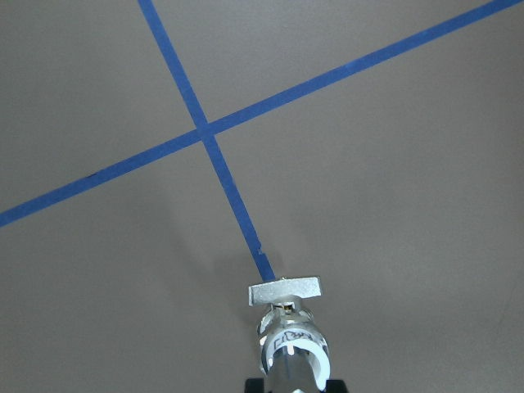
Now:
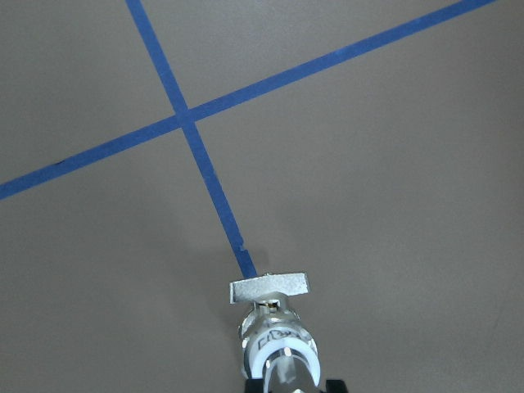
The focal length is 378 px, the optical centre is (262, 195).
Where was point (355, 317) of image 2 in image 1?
[367, 315]
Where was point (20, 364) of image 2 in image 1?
[61, 360]
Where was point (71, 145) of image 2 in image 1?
[101, 159]
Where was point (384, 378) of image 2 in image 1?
[395, 371]
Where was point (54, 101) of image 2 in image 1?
[85, 118]
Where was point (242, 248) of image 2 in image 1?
[260, 252]
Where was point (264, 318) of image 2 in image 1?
[280, 319]
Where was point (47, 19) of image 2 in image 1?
[76, 42]
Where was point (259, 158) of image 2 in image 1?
[274, 167]
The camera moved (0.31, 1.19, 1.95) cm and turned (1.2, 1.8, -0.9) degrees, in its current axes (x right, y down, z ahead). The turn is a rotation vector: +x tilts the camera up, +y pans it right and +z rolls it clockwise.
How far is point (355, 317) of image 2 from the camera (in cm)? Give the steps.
In image 1: (367, 315)
Lens distortion: small
With the camera's turn undone = (367, 315) rotated by (-1.2, -1.8, 0.9) degrees = (353, 324)
Shift in y = 324 - 317 = 7 px, too small to triangulate
Depth ~ 28.0 cm
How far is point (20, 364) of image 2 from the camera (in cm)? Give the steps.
In image 1: (61, 360)
Lens distortion: small
With the camera's turn undone = (61, 360) rotated by (-1.2, -1.8, 0.9) degrees = (41, 369)
Shift in x = 41 - 20 = 21 px
Pixels from centre = 41 - 262 = -221 px
Depth = (focal length * move right - pixels from centre * move ahead) / shift = (378 * 0.31 - (-221) * 1.95) / 21 = (117.18 - (-430.95)) / 21 = 548.13 / 21 = 26.1 cm
